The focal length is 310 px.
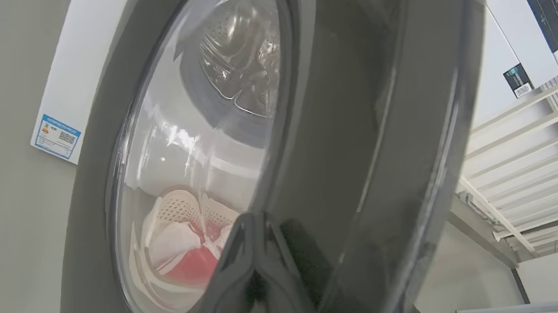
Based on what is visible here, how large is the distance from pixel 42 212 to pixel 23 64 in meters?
0.358

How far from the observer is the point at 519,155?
2031mm

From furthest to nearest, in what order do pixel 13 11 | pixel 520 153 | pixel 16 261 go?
pixel 520 153 > pixel 13 11 > pixel 16 261

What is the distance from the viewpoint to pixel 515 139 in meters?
1.960

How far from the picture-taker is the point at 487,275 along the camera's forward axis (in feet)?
7.042

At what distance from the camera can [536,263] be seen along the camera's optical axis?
7.973ft

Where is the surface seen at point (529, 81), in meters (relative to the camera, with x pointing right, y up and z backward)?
(0.413, 0.123, -0.535)

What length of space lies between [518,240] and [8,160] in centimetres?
316.3

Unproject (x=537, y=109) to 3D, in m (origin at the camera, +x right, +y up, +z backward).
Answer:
(1.481, 0.269, -1.850)

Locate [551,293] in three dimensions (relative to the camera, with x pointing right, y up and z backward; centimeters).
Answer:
(205.0, -102.2, -225.7)

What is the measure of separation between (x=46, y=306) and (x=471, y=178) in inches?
94.34

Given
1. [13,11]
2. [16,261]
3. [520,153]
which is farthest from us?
[520,153]

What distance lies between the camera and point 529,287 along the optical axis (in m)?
2.361

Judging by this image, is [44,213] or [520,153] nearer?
[44,213]

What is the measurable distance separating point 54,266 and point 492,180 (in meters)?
2.491

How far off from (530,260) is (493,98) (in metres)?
2.703

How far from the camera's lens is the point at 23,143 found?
591mm

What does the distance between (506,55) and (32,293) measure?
894mm

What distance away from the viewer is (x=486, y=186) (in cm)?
218.7

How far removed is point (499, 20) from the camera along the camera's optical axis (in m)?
0.480

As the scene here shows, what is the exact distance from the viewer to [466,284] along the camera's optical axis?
1.866 metres

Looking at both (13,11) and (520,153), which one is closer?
(13,11)
